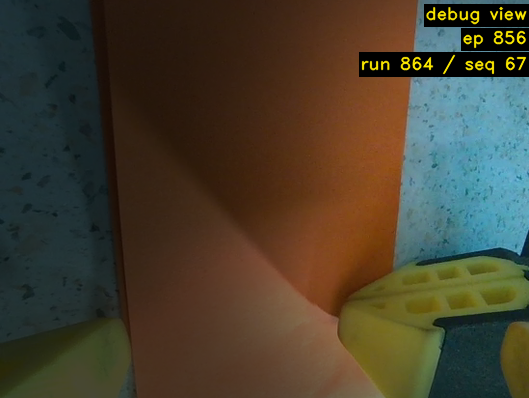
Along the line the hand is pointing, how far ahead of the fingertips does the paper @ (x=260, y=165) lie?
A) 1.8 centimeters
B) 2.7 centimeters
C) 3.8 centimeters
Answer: C
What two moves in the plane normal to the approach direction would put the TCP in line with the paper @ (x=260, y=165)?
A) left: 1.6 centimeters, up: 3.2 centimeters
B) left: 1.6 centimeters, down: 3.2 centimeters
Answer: A
